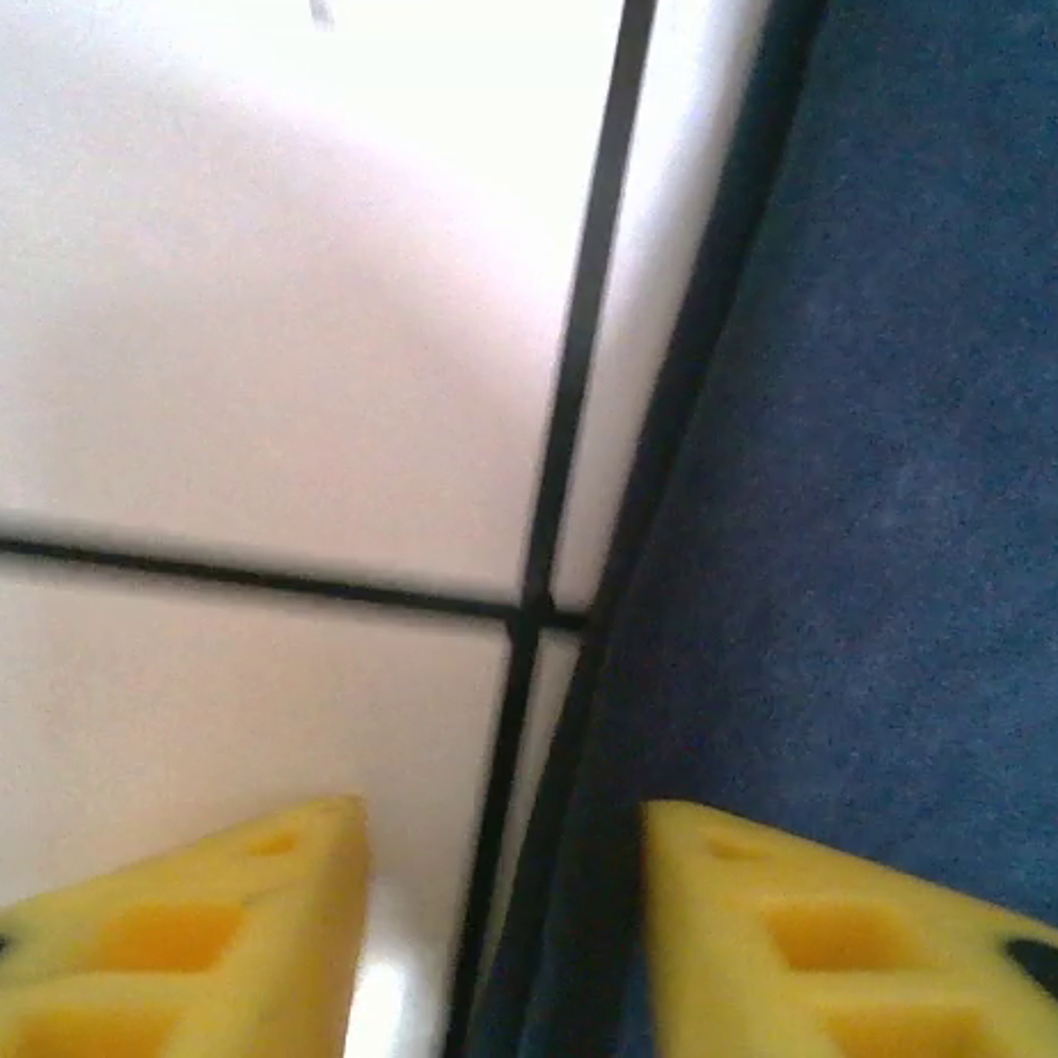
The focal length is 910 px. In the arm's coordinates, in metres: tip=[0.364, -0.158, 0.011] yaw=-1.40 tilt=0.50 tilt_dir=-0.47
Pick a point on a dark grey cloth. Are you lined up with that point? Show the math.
Dark grey cloth: pixel (917, 633)
Going straight down, the gripper lands at: (488, 826)
Offset right in the picture: about 0.047 m
Offset up in the picture: about 0.019 m
Picture right, in the arm's axes = (cos(yaw), sin(yaw)) = (cos(-1.40), sin(-1.40)) = (0.170, -0.985)
Picture up, in the arm's axes = (-sin(yaw), cos(yaw)) = (0.985, 0.170)
Move = offset right * picture right + offset up * picture up = 0.047 * (0.170, -0.985) + 0.019 * (0.985, 0.170) = (0.027, -0.043) m
Goal = tip + move = (0.364, -0.158) + (0.027, -0.043) = (0.391, -0.201) m
Length of the move = sqrt(0.027^2 + (-0.043)^2) = 0.051 m
Lined up (within 0.02 m)? 0.051 >= 0.02, so no
